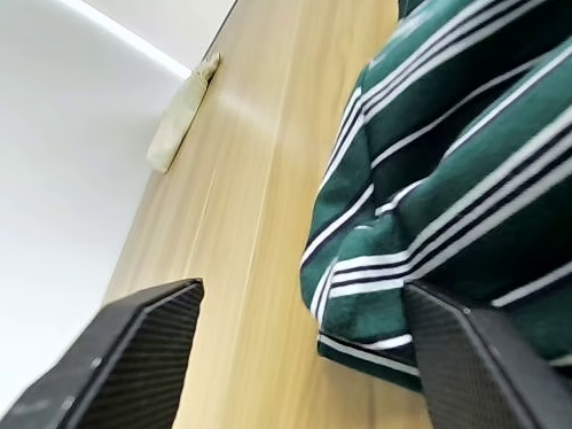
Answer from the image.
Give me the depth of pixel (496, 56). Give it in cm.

9.4 cm

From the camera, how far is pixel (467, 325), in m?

0.064 m

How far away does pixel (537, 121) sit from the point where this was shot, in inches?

2.7 in

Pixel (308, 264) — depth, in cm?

12.3 cm

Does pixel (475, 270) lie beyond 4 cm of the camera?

yes

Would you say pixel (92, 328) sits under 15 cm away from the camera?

yes

